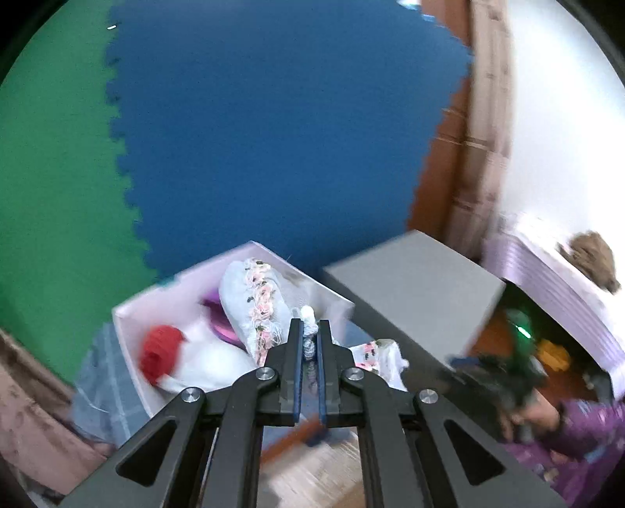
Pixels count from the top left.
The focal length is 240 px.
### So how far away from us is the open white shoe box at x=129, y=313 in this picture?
11.8 in

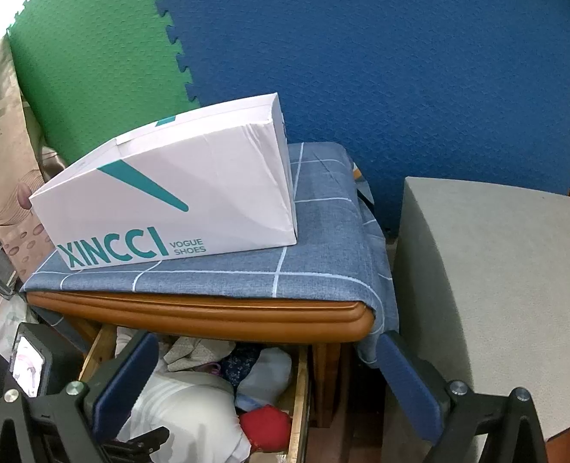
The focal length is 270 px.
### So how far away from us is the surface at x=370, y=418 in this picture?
18.7 in

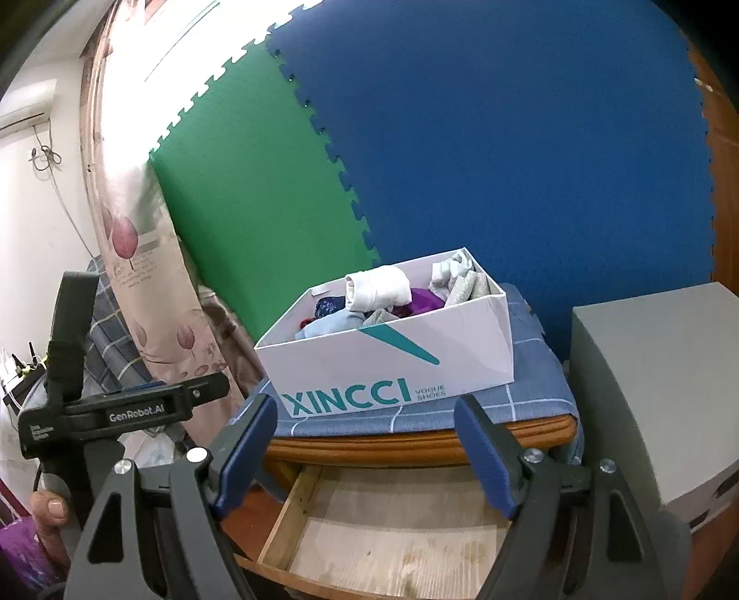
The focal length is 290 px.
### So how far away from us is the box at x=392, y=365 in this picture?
11.9 in

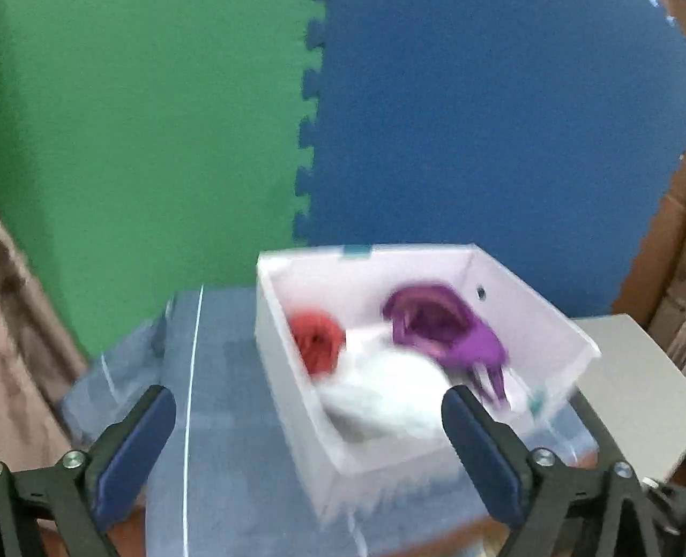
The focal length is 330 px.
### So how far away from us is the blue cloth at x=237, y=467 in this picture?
9.3 in

